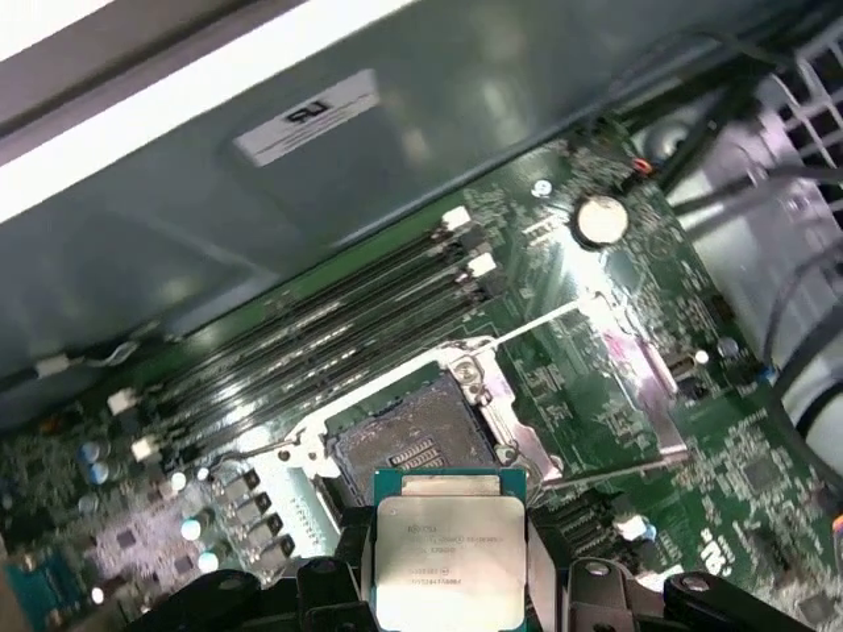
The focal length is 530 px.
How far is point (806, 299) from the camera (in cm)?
22.8
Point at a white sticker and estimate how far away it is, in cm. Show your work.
Pixel: (347, 99)
Opposite edges: (245, 154), (374, 84)
Size in pixels = √((374 − 245)² + (154 − 84)²) = 147 px
Real size ≈ 3.1 cm
Distance from the camera = focal length × real size / size in pixels = 530 × 3.1 / 147 = 11.2 cm
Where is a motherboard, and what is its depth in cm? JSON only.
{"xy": [536, 325], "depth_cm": 21.6}
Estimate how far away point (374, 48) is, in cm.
9.5
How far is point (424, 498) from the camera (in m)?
0.150
